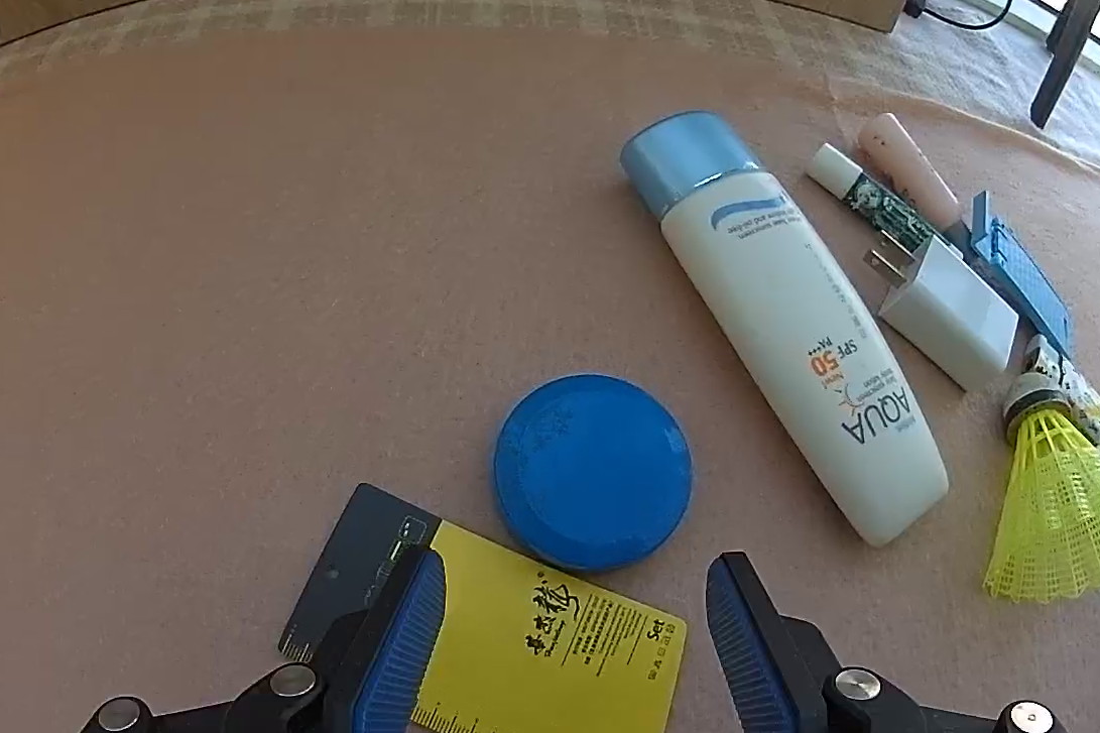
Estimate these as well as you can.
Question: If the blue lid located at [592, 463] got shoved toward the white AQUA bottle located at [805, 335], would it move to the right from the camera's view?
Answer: Yes.

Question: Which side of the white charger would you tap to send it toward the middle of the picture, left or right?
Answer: Right.

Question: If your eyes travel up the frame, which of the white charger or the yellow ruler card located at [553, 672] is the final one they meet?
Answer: The white charger.

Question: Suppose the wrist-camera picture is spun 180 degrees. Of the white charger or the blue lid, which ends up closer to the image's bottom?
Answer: The white charger.

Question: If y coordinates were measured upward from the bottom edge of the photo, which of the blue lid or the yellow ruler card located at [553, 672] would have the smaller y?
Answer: The yellow ruler card.

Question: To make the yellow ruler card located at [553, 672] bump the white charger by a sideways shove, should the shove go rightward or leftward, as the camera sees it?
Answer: Rightward.

